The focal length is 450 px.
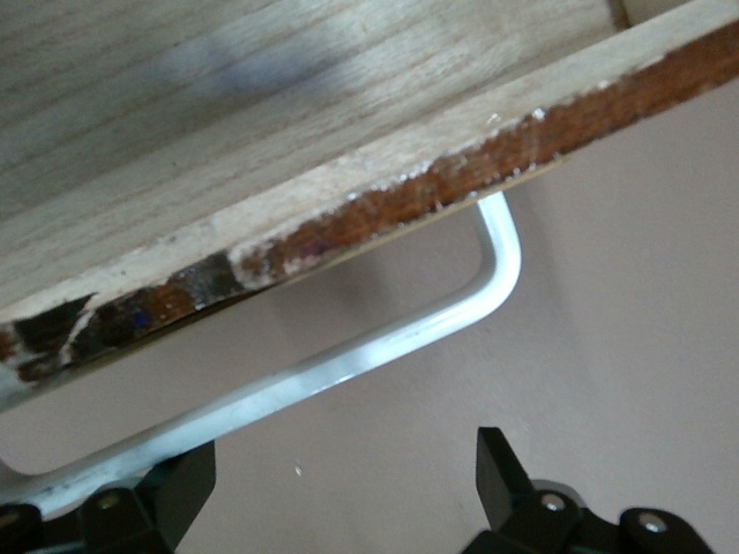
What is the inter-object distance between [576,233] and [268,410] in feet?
0.73

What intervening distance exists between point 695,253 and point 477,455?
226 millimetres

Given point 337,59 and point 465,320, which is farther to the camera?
point 337,59

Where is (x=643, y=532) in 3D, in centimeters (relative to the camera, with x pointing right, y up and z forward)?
(5.7, -5.3, 9.3)

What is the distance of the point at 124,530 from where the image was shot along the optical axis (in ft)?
0.31

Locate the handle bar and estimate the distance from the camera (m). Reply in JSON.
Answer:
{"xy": [381, 346], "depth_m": 0.127}

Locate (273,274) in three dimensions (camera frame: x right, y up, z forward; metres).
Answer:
(-0.020, 0.002, 0.091)

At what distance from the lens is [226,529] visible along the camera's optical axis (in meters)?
0.28

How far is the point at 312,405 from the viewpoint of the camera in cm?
27.3

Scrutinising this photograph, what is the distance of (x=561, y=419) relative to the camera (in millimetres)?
284

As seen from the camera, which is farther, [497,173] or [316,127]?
[316,127]

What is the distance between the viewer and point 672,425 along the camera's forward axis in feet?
0.95

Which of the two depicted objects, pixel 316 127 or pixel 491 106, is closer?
pixel 491 106

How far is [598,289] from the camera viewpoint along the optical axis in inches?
10.91

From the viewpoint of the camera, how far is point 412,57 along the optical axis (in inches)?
6.07

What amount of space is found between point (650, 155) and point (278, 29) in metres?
0.23

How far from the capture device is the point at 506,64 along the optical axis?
15.4cm

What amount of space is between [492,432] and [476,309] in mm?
43
